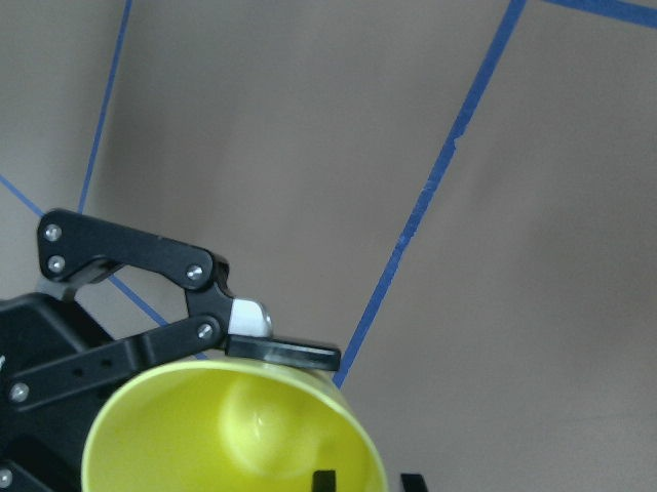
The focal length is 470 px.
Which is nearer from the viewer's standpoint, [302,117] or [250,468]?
[250,468]

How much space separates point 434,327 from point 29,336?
0.866 ft

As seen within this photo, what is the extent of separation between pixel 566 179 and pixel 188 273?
0.246 m

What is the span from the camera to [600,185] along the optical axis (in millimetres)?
290

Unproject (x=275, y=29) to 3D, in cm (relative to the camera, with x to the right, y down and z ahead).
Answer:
(-4.6, -18.7, 41.1)

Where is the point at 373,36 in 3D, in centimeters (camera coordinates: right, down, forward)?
(3.4, -16.0, 36.3)

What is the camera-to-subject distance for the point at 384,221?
1.211ft

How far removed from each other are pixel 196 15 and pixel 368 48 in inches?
7.82

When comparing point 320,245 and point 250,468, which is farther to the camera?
point 320,245

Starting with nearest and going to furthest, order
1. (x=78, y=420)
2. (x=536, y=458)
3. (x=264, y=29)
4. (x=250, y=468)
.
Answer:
(x=78, y=420)
(x=250, y=468)
(x=536, y=458)
(x=264, y=29)

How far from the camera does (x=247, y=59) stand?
43.0 cm

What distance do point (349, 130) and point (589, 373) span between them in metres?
0.242

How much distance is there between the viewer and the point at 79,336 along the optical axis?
0.555 feet

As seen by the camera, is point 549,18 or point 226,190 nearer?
point 549,18

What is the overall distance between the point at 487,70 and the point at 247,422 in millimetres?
268

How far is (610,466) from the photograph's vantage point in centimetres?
29.7

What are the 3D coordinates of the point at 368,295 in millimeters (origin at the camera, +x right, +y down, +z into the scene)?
(32, 42, 382)

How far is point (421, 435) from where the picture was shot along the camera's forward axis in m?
0.366

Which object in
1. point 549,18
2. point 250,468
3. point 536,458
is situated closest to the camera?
point 250,468

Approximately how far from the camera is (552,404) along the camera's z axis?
313 millimetres

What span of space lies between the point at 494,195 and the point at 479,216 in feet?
0.057

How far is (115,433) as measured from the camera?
0.512 ft

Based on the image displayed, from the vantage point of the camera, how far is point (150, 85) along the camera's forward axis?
1.655 ft
